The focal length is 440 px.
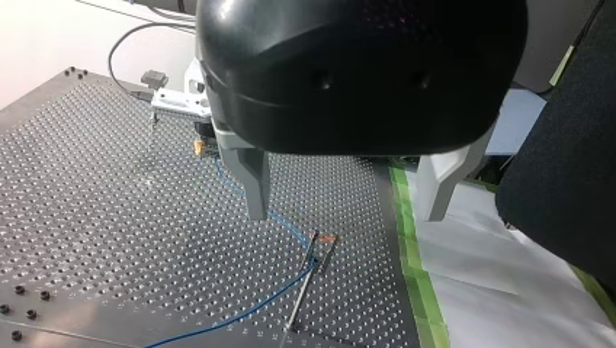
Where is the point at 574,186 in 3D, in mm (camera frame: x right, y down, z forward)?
(561, -3, 951)

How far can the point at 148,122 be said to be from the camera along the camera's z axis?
95.8cm

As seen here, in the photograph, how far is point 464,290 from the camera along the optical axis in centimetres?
78.4

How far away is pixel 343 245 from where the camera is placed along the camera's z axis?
31.03 inches

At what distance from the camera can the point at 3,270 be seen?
55.2 cm

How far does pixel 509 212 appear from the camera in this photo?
3.581 ft

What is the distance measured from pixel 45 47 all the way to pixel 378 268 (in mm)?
1072

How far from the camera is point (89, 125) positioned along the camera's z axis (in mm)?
881

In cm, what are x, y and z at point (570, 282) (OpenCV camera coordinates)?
(53.2, 19.6, 91.7)

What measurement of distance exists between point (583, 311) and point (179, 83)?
1126mm

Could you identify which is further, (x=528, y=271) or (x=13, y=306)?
(x=528, y=271)

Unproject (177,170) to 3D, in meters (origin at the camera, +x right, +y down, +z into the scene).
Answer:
(-0.256, -0.033, 0.839)

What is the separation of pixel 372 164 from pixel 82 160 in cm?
63.4

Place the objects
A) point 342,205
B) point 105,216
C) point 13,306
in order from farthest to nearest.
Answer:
1. point 342,205
2. point 105,216
3. point 13,306

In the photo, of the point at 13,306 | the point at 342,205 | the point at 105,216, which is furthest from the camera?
the point at 342,205

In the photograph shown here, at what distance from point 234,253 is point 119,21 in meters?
0.863

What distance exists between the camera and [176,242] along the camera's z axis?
26.70 inches

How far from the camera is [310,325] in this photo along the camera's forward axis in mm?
618

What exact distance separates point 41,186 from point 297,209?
425 mm

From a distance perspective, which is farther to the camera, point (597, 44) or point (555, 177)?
point (555, 177)

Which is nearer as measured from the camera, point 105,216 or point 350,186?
point 105,216

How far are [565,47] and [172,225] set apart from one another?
4.142 ft

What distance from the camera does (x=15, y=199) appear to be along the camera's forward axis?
659mm
